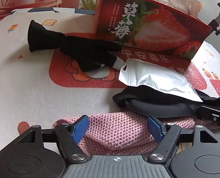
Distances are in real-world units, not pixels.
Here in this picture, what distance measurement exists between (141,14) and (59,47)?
0.190m

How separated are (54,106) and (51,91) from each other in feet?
0.089

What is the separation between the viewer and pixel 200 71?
336 mm

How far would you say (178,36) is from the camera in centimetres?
29.4

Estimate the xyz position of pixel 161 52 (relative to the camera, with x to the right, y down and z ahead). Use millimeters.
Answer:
(140, -101, 335)

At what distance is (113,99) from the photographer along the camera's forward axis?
20.3cm

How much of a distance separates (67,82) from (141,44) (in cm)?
20.6

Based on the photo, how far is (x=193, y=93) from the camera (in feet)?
0.711

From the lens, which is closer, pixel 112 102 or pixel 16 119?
pixel 16 119

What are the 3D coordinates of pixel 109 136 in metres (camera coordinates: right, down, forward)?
(-0.001, 0.055, 0.147)

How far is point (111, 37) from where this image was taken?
0.292 m

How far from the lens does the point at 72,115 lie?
17.6cm

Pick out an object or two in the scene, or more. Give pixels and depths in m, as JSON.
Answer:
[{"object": "box", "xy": [148, 31], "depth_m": 0.284}]

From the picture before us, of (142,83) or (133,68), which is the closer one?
(142,83)

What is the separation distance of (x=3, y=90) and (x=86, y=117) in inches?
6.27

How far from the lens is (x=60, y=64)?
0.762 feet

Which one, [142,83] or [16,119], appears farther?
[142,83]

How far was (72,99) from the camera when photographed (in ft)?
0.632
